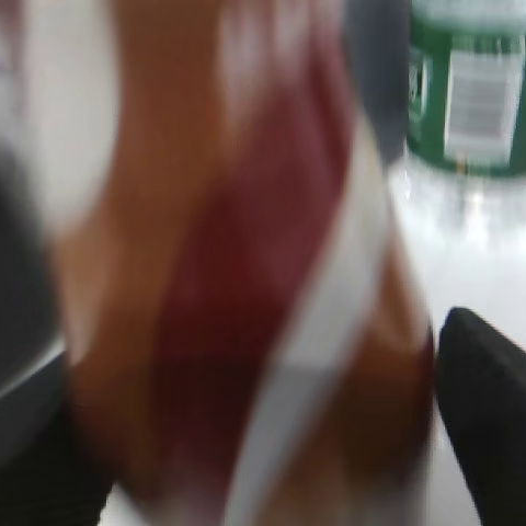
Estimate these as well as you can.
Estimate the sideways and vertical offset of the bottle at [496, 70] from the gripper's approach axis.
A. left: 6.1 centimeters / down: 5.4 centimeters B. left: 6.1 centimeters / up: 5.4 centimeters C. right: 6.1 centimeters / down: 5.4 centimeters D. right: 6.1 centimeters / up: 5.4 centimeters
D.
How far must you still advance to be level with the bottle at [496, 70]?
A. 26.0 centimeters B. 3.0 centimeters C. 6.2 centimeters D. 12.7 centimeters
C.
